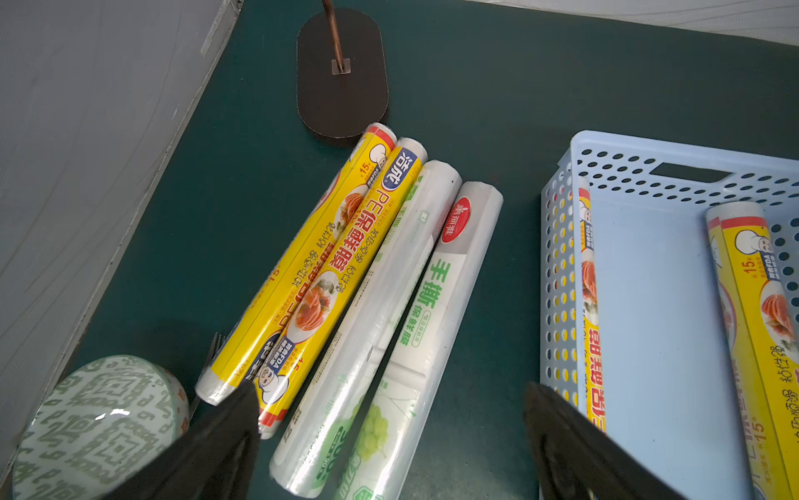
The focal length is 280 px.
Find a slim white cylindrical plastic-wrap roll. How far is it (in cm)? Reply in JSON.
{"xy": [317, 429], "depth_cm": 22.4}
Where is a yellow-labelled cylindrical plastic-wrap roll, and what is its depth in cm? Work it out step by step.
Position in the image: (284, 370)
Edges: (316, 276), (352, 297)
Apparent size = √((352 - 316)² + (297 - 276)²) = 42 px
Real size ≈ 3.8 cm
Depth = focal length · real size / apparent size = 280 · 3.8 / 42 = 25.3 cm
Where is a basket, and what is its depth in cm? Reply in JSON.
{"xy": [656, 181], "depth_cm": 29.5}
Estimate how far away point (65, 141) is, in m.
0.295
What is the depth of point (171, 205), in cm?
33.8
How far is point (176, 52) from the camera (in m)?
0.401
